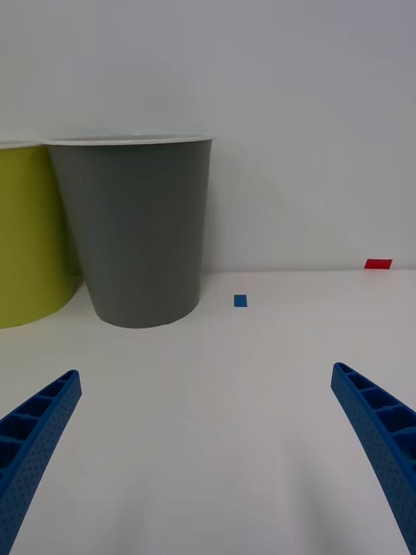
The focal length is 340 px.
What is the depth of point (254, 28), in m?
0.443
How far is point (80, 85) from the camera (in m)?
0.482
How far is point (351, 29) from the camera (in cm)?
43.9
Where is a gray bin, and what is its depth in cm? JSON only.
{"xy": [139, 234], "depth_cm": 38.5}
